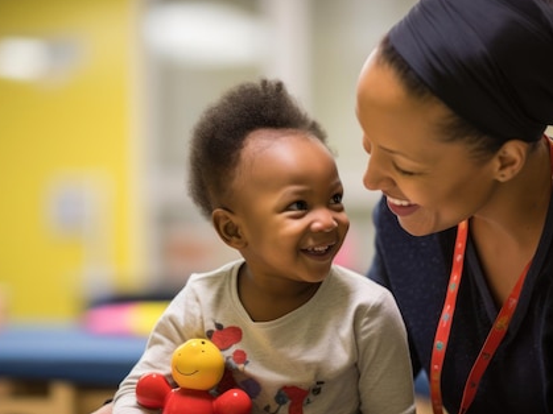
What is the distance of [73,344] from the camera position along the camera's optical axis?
7.56 ft

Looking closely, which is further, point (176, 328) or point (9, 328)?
point (9, 328)

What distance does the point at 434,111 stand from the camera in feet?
3.33

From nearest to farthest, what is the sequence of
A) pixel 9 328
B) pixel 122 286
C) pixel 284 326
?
pixel 284 326 → pixel 9 328 → pixel 122 286

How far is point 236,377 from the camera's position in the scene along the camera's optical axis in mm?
1170

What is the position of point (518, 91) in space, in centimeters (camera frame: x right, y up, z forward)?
(25, 12, 99)

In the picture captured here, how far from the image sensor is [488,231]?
1.22m

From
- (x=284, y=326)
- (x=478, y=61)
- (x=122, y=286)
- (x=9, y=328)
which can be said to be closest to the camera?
(x=478, y=61)

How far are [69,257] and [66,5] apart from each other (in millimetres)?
1394

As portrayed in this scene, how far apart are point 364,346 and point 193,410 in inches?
8.5

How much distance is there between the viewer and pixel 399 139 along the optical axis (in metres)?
1.04

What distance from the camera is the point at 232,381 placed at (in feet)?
3.86

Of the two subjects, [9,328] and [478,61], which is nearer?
[478,61]

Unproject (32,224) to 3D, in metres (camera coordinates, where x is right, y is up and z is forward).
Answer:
(-1.34, -0.10, 5.26)

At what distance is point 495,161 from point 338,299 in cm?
26

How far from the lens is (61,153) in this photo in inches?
208

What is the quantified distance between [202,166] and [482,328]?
0.41 m

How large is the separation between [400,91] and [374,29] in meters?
4.17

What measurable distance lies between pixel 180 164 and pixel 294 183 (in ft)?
14.0

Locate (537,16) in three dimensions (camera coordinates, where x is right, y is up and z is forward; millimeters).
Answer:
(275, 201, 1014)

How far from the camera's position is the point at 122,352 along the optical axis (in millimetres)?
2114

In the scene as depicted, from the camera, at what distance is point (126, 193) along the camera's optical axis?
5195 mm

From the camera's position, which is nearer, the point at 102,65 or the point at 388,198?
the point at 388,198
